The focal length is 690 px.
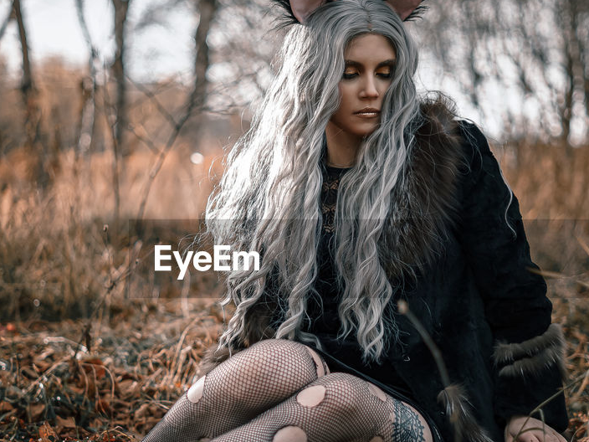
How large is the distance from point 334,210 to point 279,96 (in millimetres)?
411

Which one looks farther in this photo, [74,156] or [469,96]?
[469,96]

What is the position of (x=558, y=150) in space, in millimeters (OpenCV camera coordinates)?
(2001, -532, 5313)

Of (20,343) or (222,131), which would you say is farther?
(222,131)

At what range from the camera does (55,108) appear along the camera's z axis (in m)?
3.86

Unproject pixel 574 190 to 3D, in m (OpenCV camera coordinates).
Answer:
(1.92, -0.21, 4.79)

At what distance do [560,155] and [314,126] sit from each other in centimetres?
377

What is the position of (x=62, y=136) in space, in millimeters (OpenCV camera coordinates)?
(-1346, -484, 4046)

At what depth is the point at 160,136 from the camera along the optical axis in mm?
13188

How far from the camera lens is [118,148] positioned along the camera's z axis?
382 centimetres

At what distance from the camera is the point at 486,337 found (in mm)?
1961

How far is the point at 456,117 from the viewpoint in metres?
2.12

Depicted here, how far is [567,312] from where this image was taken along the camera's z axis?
350cm

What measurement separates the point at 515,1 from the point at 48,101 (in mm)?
6072

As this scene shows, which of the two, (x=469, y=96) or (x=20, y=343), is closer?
(x=20, y=343)

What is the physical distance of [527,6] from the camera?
6.79m

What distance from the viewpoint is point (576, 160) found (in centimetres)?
517

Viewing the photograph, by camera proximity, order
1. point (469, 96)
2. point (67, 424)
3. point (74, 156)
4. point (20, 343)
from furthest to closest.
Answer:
point (469, 96), point (74, 156), point (20, 343), point (67, 424)

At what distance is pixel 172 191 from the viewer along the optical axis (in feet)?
22.5

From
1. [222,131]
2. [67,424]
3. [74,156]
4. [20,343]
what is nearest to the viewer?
[67,424]

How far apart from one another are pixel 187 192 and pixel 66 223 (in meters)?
2.98

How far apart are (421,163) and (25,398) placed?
1690 mm

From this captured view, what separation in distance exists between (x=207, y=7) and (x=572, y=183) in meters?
5.20
